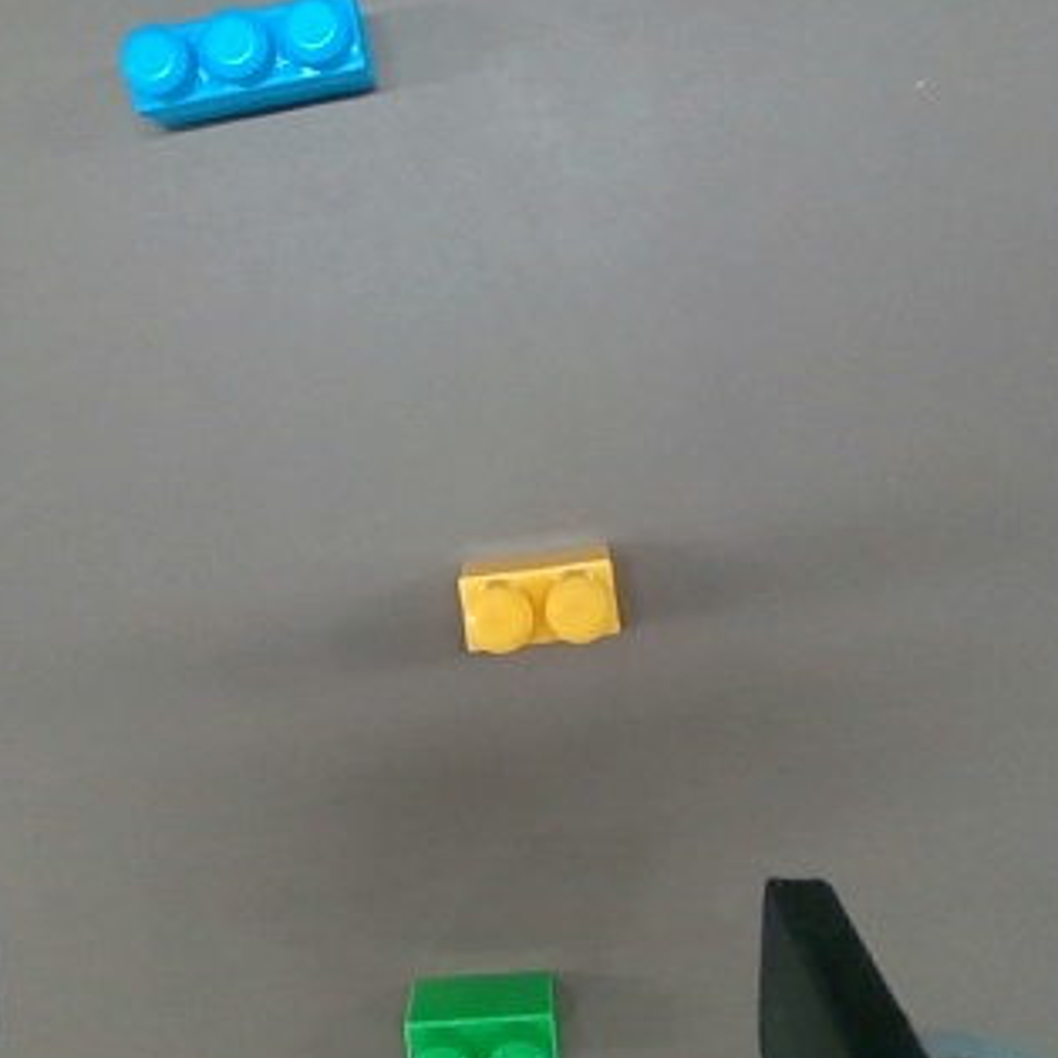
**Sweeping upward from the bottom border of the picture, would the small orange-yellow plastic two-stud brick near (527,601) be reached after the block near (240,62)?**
no

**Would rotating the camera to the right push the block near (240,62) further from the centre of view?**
yes

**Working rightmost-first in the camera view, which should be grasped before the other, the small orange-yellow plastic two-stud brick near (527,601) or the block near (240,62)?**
the small orange-yellow plastic two-stud brick

